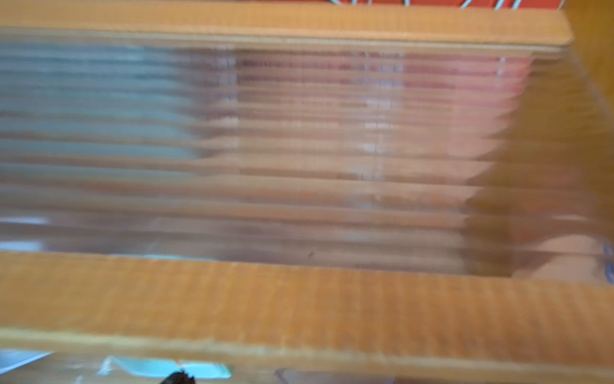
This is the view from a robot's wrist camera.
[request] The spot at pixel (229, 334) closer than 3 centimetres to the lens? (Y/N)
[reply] N
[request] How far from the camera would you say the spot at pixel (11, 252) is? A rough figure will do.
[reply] About 9 centimetres.
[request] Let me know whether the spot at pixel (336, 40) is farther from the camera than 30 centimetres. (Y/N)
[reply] N
